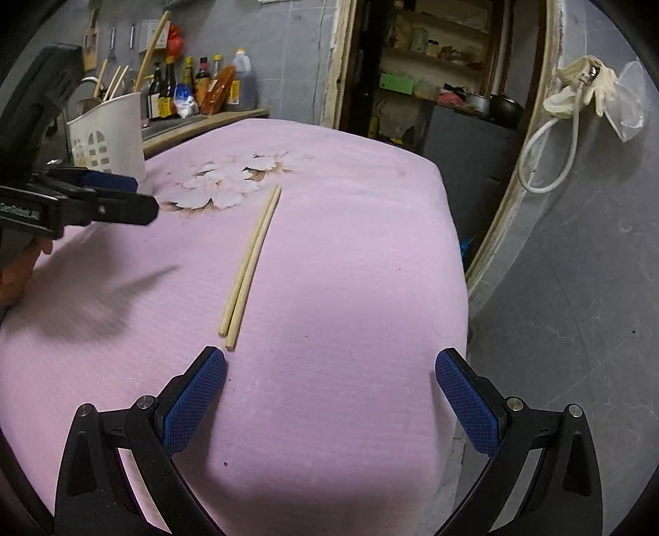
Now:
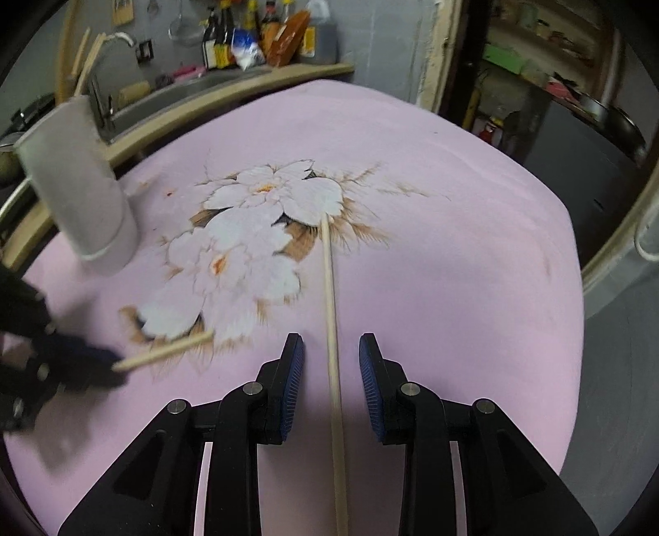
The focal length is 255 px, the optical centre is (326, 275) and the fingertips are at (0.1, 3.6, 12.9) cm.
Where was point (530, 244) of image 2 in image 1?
[390, 169]
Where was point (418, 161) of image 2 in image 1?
[317, 147]
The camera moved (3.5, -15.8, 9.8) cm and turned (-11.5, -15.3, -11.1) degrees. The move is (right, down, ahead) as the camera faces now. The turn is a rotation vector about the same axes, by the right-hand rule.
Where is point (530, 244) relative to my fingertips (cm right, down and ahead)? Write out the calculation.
In image 1: (390, 169)
Lens distortion: too large to triangulate
Depth by eye ~ 16.2 cm
Right of the camera ~ 17.2 cm
Down from the camera ~ -2.6 cm
Offset = (right, down, depth) - fingertips = (17.2, -2.6, 16.2) - (0.1, 3.6, 12.9) = (17.1, -6.2, 3.3) cm
Would the fingertips close on that exact spot? no
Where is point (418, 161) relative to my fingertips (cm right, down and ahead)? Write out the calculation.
In image 1: (317, 147)
Lens distortion: too large to triangulate
Depth by eye ~ 21.4 cm
Right of the camera ~ 8.7 cm
Down from the camera ~ -10.9 cm
Offset = (right, down, depth) - fingertips = (8.7, -10.9, 21.4) - (0.1, 3.6, 12.9) = (8.6, -14.5, 8.5) cm
Would the fingertips close on that exact spot? no
